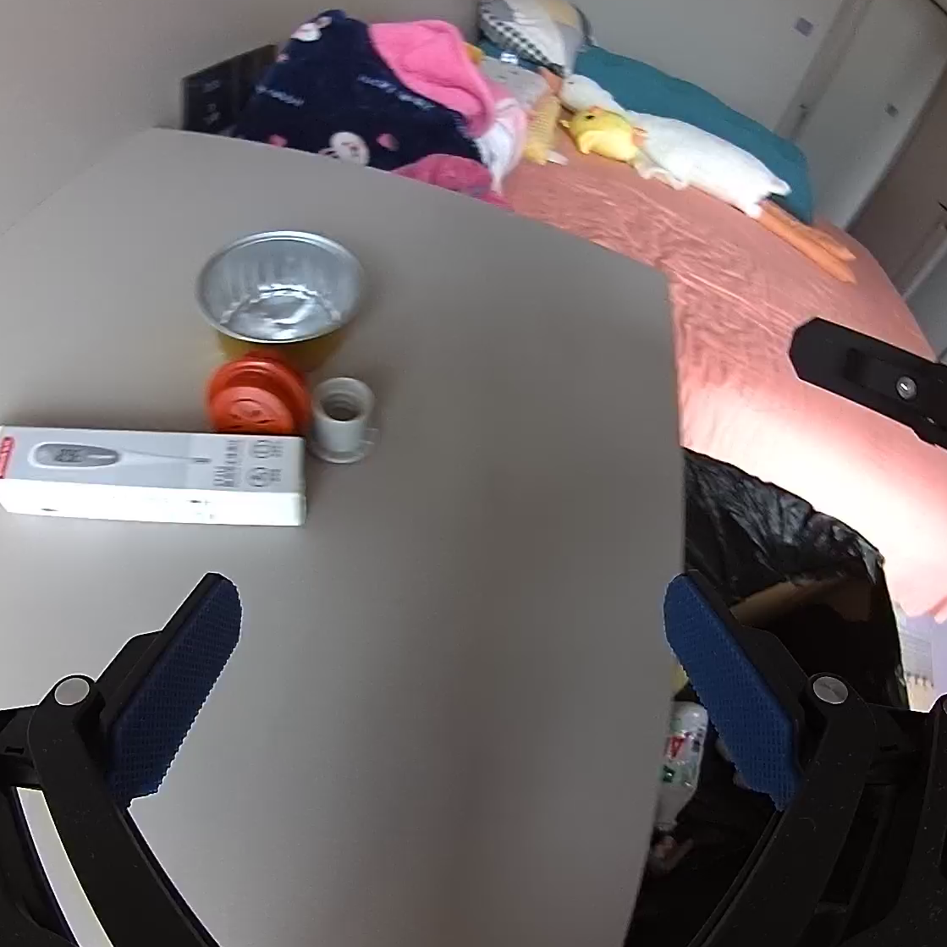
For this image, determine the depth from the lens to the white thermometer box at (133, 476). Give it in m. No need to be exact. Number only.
0.17
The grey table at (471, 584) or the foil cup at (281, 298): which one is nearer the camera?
grey table
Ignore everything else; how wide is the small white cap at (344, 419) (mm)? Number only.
23
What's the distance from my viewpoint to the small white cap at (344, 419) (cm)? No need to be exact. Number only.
22
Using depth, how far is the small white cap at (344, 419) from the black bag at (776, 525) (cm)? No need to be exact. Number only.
40
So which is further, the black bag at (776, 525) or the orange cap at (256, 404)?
black bag
